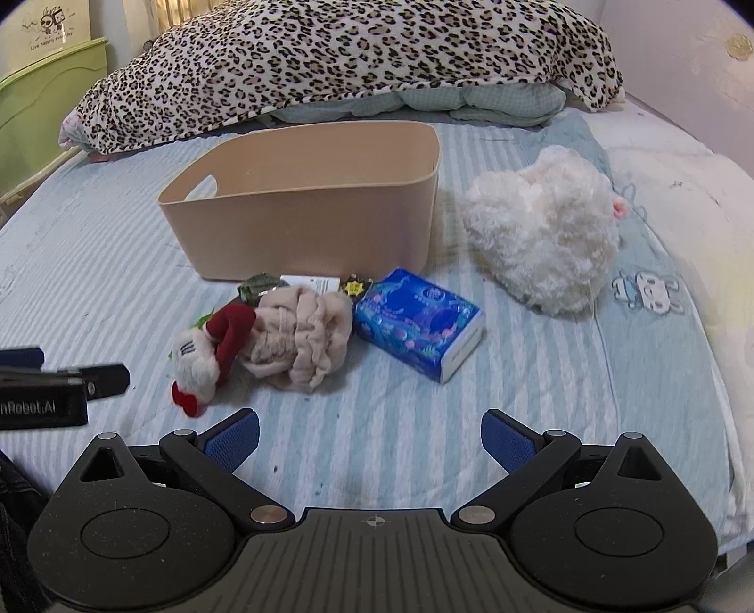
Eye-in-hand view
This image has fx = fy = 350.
- In a left-right flipped copy of this picture, which side would the fluffy white plush @ [542, 236] be on relative to the blue tissue pack @ [417, 321], right or left?
- left
- Consider two statements: the blue tissue pack @ [417, 321] is to the right of the fluffy white plush @ [542, 236], and the blue tissue pack @ [417, 321] is to the left of the fluffy white plush @ [542, 236]. Which statement holds, the second claim or the first claim?
- the second claim
- Would a negative result for the width of the blue tissue pack @ [417, 321] minus the width of the beige bin @ [302, 227] indicate a calculation mistake?
- no
- In a largest-first ranking, would it be wrong to place the beige bin @ [302, 227] behind the blue tissue pack @ [417, 321]?
- yes
